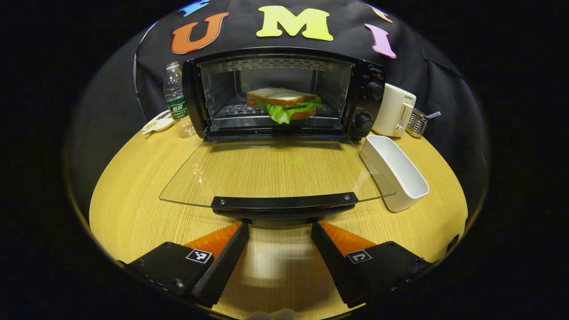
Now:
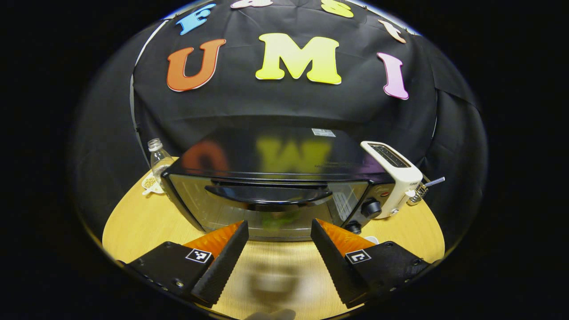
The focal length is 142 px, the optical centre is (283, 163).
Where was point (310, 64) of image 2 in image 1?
[304, 26]
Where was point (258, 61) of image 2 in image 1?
[258, 25]
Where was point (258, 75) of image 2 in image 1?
[258, 34]
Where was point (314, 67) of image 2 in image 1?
[308, 28]
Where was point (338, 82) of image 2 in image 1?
[331, 39]
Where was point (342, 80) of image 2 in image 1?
[334, 38]
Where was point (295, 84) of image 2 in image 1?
[292, 40]
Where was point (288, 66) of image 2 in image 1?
[285, 27]
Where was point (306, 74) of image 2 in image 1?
[302, 32]
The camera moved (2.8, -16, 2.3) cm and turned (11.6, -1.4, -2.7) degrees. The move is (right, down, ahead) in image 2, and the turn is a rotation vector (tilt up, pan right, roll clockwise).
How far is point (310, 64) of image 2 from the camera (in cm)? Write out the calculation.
Match in image 1: (304, 26)
Lens distortion: too large to triangulate
Depth by eye ≈ 39.3 cm
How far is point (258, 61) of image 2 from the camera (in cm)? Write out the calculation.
Match in image 1: (258, 25)
Lens distortion: too large to triangulate
Depth by eye ≈ 38.5 cm
